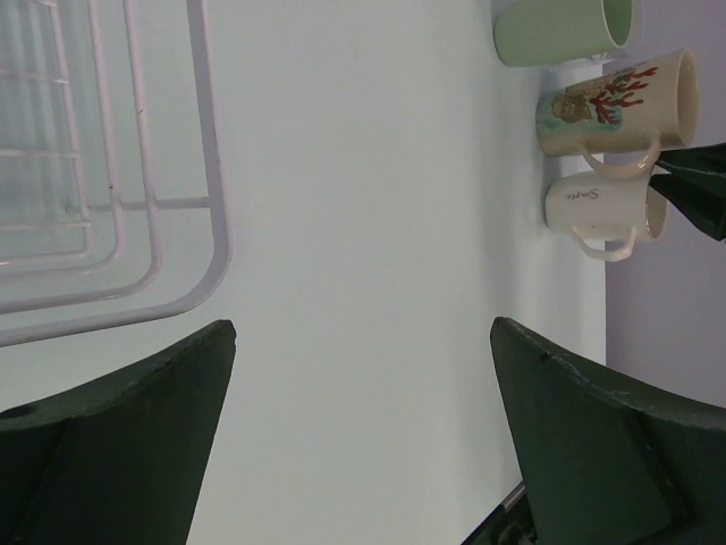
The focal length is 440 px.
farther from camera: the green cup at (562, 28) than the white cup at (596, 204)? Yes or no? No.
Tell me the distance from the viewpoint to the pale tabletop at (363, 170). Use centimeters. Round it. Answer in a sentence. Along the camera's viewing axis, the pale tabletop at (363, 170) is 32 centimeters out.
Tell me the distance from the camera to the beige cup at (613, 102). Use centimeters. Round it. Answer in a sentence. The camera is separated from the beige cup at (613, 102) by 45 centimeters.
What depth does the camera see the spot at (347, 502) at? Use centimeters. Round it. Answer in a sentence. From the viewpoint of this photo, the spot at (347, 502) is 34 centimeters away.
